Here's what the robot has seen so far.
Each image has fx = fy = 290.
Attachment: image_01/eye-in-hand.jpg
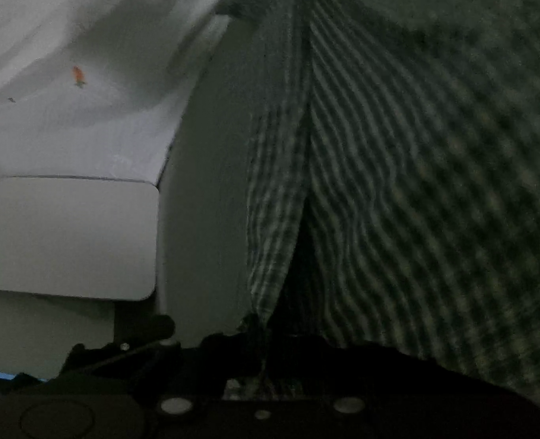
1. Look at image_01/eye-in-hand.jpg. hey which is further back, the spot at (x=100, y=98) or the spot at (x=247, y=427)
The spot at (x=100, y=98)
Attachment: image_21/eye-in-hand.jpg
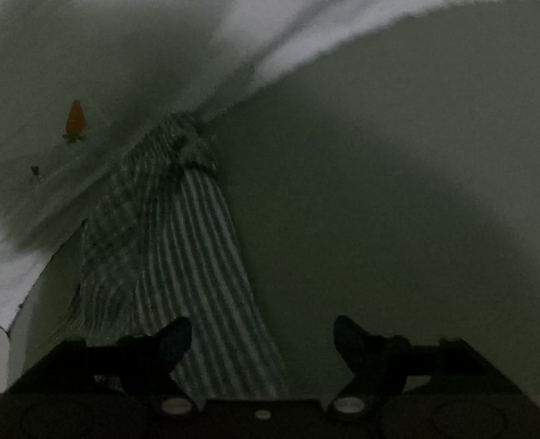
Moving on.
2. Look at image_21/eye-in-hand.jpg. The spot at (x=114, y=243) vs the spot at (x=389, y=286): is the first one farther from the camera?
Yes
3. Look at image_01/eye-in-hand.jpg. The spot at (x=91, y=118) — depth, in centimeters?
Around 65.2 centimeters
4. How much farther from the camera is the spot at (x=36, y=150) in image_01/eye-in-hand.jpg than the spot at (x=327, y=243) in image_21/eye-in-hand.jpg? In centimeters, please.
44.4 centimeters
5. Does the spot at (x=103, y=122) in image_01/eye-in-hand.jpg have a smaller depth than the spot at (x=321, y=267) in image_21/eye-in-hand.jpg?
No
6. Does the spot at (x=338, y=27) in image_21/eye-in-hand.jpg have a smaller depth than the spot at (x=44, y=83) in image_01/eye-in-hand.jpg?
Yes
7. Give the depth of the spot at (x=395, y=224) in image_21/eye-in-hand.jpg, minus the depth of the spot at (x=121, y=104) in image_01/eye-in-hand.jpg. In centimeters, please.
-47.3 centimeters
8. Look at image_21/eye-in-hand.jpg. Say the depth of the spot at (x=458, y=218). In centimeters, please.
Around 16.1 centimeters
